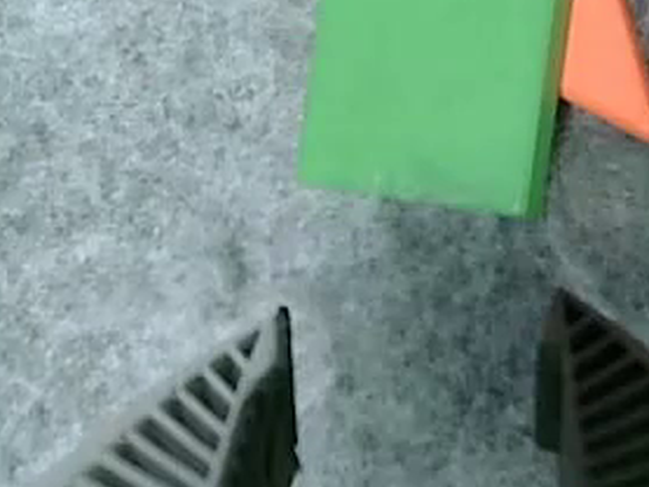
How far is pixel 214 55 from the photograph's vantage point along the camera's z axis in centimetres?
16.3

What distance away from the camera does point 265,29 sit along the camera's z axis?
161mm

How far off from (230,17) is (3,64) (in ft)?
0.128

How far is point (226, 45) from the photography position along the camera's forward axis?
16.3 cm

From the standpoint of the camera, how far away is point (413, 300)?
0.148 meters

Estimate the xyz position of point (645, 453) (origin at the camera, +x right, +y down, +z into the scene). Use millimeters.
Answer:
(31, 20, 102)

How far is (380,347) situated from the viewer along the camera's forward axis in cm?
14.8

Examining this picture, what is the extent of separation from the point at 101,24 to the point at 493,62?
0.066 m

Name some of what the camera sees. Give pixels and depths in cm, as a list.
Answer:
- green square (432, 71): 14.1 cm

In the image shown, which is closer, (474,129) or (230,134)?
(474,129)

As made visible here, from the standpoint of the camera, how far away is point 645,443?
0.103 metres

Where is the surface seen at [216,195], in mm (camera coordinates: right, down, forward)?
(-16, -7, 159)

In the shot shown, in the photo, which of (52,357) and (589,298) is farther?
(52,357)

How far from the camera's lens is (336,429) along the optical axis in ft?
0.486

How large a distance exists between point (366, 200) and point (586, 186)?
31 millimetres

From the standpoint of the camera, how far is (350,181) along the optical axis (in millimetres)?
143

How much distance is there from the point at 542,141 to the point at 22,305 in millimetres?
83
